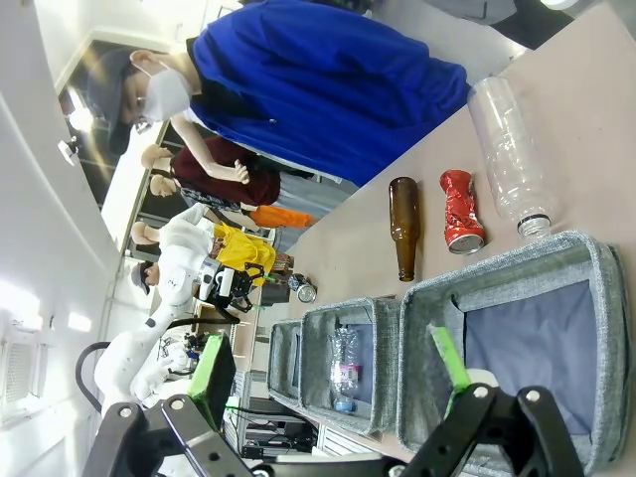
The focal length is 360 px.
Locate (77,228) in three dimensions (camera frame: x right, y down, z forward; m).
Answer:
(-2.504, -0.183, 3.153)

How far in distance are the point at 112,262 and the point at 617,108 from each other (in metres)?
5.485

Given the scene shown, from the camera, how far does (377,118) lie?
2.384 feet

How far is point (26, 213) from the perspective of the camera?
6.849 ft

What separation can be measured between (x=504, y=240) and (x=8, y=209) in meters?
2.781

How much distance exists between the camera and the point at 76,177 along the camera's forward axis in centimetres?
290.6

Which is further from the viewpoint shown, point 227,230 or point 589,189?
point 227,230

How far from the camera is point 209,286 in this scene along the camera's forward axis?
38.23 inches

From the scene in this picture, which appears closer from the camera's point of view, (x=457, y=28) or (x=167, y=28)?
(x=457, y=28)

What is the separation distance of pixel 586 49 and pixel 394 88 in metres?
0.416

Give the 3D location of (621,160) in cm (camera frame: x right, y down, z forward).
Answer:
(33.1, -9.3, 28.8)

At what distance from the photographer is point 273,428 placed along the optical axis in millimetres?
2403

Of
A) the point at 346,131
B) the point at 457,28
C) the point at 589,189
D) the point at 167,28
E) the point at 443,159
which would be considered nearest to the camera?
the point at 589,189

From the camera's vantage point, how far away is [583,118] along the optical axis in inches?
13.42

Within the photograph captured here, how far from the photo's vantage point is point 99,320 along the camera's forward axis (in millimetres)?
4169

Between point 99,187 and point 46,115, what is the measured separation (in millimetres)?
2516

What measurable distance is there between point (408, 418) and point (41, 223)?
3.116m

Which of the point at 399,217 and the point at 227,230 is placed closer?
the point at 399,217

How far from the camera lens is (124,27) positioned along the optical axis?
288.7cm

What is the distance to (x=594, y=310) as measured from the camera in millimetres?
290

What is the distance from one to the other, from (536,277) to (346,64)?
1.721 feet

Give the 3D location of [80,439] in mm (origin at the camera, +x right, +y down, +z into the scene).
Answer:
(-2906, 2367, 3269)

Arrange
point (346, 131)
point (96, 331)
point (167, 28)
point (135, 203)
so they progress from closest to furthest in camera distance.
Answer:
point (346, 131) < point (167, 28) < point (96, 331) < point (135, 203)
